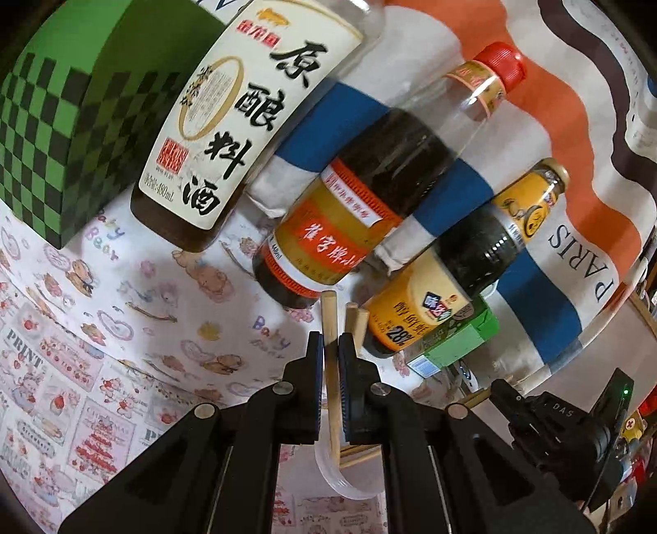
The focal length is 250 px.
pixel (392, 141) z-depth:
5 inches
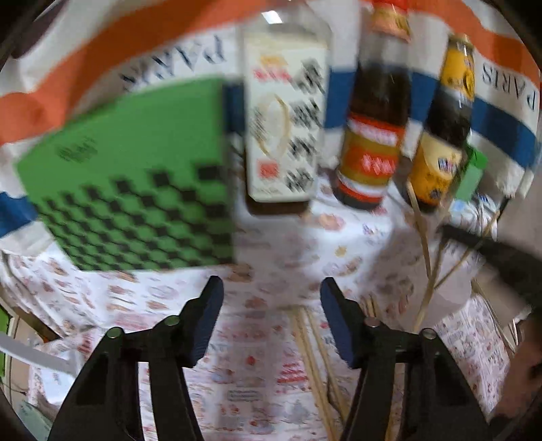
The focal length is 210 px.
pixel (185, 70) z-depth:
6 inches
